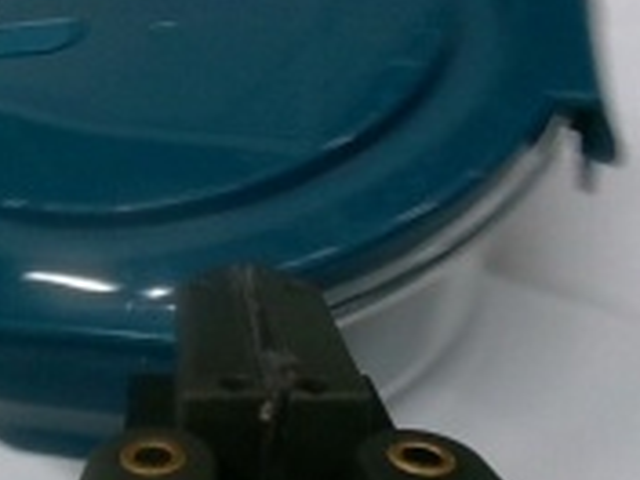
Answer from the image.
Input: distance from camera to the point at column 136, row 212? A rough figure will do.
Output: 0.11 m
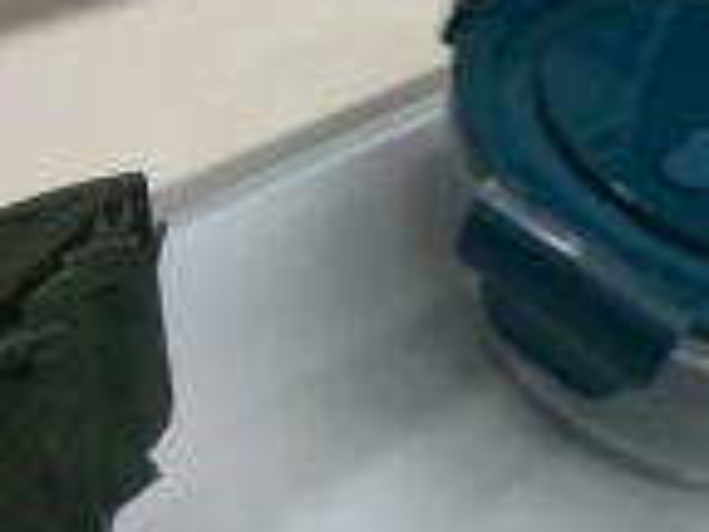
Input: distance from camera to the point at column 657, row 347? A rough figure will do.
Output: 0.19 m
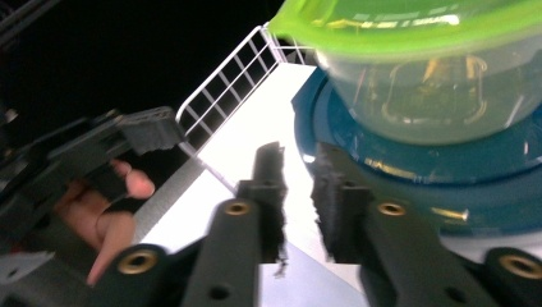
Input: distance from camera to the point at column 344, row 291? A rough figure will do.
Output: 0.34 m
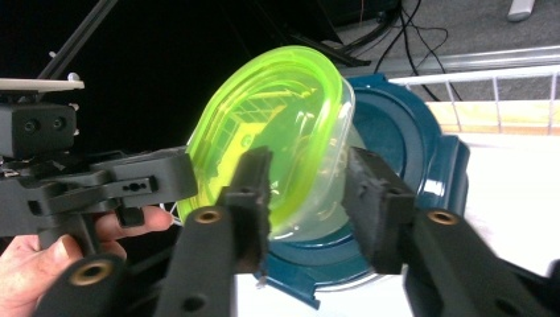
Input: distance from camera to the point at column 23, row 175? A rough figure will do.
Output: 0.17 m
